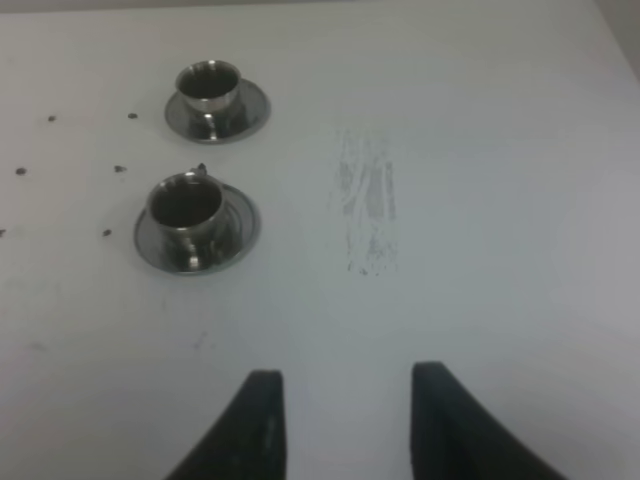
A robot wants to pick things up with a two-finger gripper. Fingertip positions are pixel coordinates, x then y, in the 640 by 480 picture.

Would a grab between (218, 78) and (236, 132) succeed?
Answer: Yes

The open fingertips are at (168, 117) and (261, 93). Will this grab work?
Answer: Yes

